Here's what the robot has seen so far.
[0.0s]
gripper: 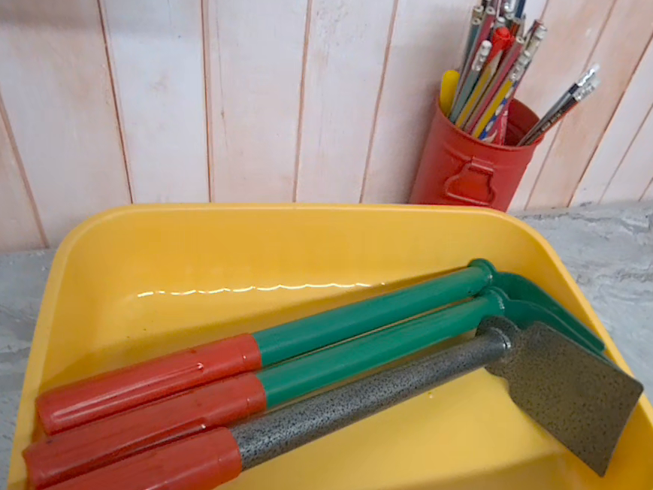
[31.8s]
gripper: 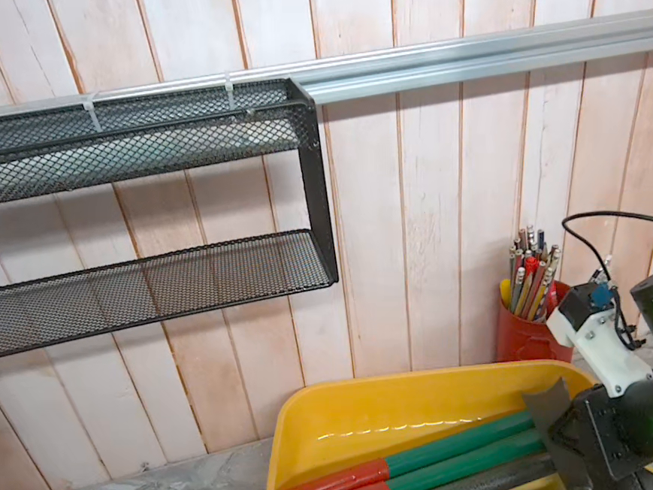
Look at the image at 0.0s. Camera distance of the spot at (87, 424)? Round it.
Approximately 23 cm.
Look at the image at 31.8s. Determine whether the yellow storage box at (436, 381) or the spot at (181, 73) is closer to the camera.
It looks like the spot at (181, 73) is nearer.
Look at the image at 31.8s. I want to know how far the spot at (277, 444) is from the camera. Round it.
It's about 49 cm away.
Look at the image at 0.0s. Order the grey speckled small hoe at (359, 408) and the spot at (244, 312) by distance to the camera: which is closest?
The grey speckled small hoe at (359, 408), I think.
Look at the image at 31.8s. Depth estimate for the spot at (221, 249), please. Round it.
Looks like 47 cm.
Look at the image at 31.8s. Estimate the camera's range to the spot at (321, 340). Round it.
About 60 cm from the camera.
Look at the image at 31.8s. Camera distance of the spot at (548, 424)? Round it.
The depth is 48 cm.
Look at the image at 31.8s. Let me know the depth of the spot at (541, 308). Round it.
Roughly 54 cm.
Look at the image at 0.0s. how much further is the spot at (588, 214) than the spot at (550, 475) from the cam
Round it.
24 cm more distance.
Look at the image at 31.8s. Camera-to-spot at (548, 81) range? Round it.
Roughly 53 cm from the viewpoint.
